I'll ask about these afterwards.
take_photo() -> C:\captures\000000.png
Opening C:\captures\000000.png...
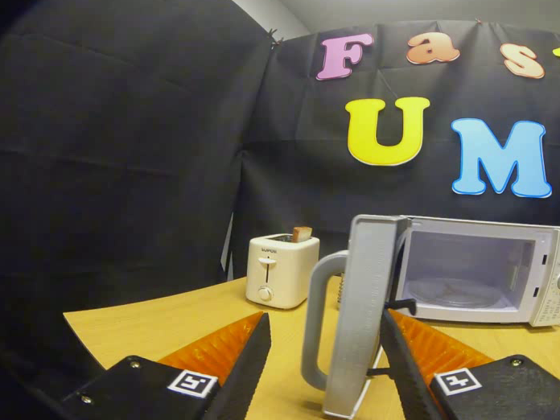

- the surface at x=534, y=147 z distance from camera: 502 millimetres
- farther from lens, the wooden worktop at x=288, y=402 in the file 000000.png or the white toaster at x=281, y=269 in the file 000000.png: The white toaster
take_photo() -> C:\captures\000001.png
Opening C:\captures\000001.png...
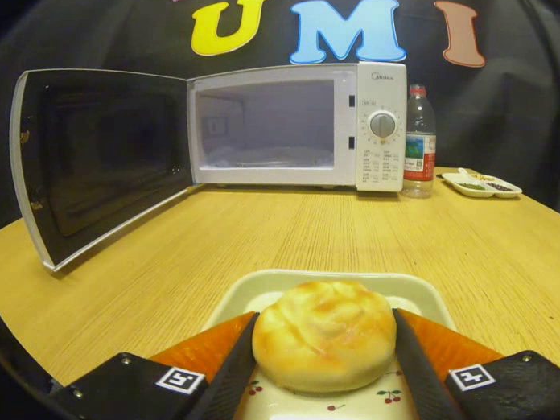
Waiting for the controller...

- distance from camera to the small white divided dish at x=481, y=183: 414 millimetres
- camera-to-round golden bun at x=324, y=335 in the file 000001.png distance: 103 millimetres
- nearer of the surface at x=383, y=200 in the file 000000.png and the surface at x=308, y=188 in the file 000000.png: The surface at x=383, y=200 in the file 000000.png
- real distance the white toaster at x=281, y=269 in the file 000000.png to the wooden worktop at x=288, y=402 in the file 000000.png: 309 millimetres
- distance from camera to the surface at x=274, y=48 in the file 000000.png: 1160 millimetres
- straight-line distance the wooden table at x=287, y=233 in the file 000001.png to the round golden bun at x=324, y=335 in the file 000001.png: 208 millimetres
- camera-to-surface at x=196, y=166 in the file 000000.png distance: 918 millimetres
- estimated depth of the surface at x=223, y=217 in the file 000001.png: 383 millimetres
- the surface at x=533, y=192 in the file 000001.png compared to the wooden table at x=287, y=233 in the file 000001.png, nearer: The wooden table at x=287, y=233 in the file 000001.png
